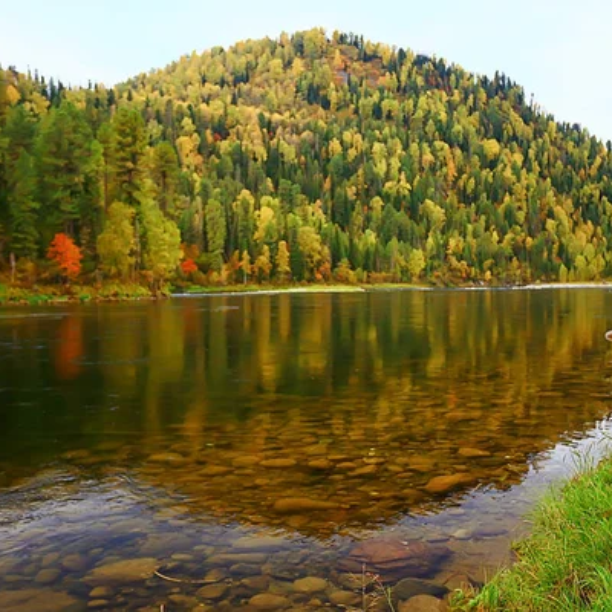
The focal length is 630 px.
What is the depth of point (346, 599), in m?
6.371
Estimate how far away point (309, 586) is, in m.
6.691
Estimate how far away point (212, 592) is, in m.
6.570
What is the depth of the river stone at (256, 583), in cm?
677.7
